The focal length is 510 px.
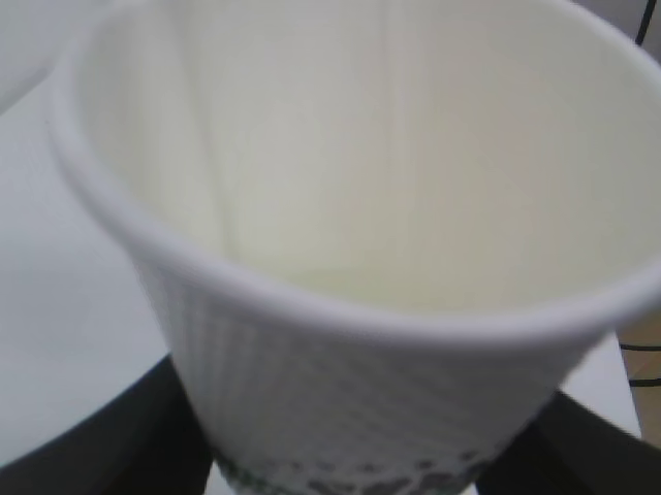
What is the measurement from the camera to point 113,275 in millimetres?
363

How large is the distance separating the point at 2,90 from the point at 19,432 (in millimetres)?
417

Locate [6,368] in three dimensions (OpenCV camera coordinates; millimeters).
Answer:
(-196, 84, 310)

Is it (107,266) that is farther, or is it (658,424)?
(658,424)

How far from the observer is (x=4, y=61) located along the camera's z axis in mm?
558

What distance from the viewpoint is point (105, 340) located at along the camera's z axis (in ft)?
1.057

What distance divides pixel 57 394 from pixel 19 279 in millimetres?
110

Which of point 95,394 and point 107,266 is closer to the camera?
point 95,394

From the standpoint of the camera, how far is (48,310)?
0.342m

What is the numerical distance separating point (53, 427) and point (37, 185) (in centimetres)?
24.3

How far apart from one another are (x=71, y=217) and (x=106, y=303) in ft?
0.352

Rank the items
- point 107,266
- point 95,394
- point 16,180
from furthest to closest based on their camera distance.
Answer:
point 16,180 > point 107,266 > point 95,394

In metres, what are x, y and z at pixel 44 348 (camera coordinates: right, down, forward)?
(-0.178, 0.073, 0.320)

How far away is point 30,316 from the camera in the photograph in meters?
0.339

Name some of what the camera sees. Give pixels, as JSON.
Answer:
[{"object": "paper cup", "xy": [362, 206]}]

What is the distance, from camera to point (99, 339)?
0.323 meters

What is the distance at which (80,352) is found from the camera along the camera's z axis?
0.317 meters

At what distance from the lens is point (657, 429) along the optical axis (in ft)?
2.210
